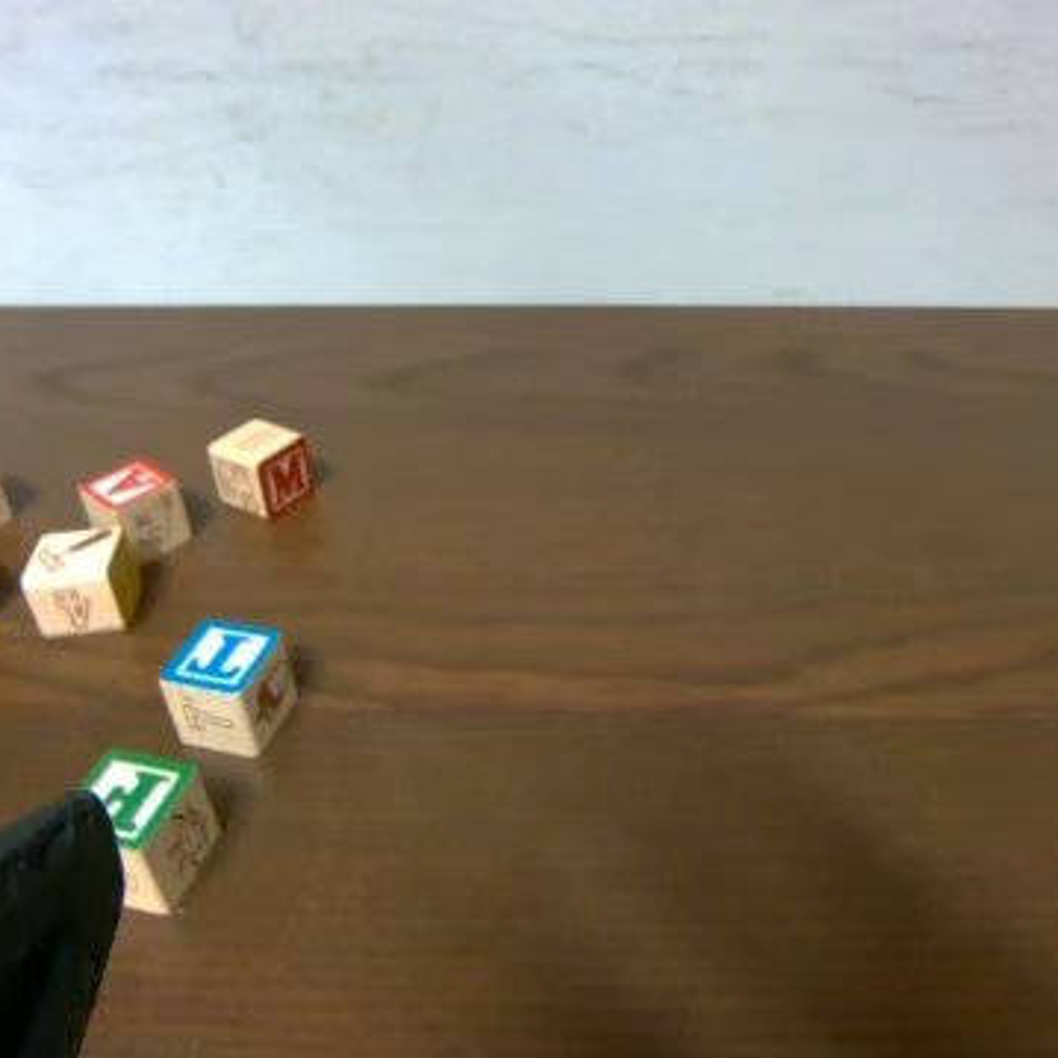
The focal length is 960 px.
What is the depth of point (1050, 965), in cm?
25.1
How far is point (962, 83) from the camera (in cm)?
51.6
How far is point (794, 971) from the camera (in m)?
0.251
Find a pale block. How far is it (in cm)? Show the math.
Pixel: (83, 584)
Opposite edges: (76, 530), (85, 633)
Size in the image = sqrt((85 - 76)**2 + (633 - 530)**2) = 103 px
Actual size ~ 3.9 cm
Depth = focal length * actual size / size in the image = 960 * 3.9 / 103 = 36.3 cm
